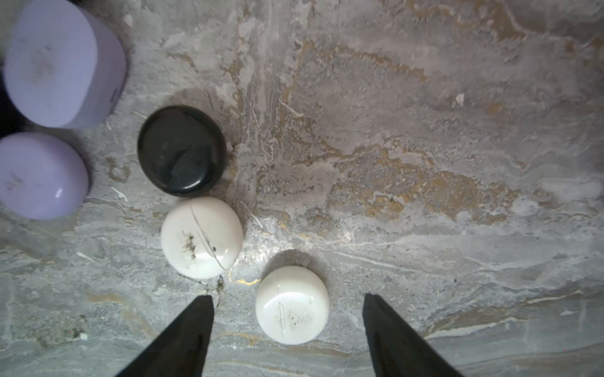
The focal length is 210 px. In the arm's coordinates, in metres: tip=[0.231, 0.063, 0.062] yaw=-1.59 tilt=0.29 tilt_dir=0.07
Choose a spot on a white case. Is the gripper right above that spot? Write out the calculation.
White case: at (291, 305)
Going straight down, the gripper lands at: (293, 250)
Offset right in the image ~ -0.001 m
Offset up in the image ~ -0.025 m
Image right, in the arm's axes = (cos(yaw), sin(yaw)) = (cos(-1.59), sin(-1.59)) = (-0.019, -1.000)
Image up, in the arm's axes = (-sin(yaw), cos(yaw)) = (1.000, -0.019)
Move = offset right * image right + offset up * image up = -0.001 * (-0.019, -1.000) + (-0.025) * (1.000, -0.019) = (-0.025, 0.001) m
New position = tip + move = (0.231, 0.063) + (-0.025, 0.001) = (0.206, 0.064) m
Distance to move = sqrt((-0.025)**2 + 0.001**2) = 0.025 m
Lined up (within 0.02 m)? 0.025 >= 0.02, so no
